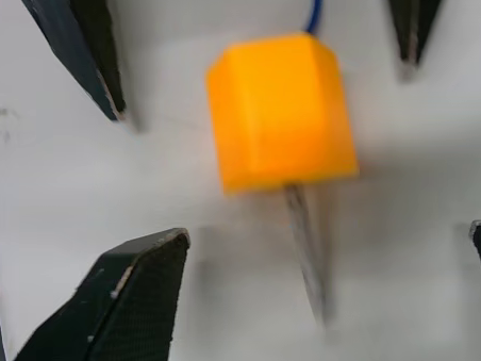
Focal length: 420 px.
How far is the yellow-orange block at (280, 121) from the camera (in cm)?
9.2
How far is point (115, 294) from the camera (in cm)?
6.5
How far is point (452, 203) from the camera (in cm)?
10.8
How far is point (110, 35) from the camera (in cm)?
9.5
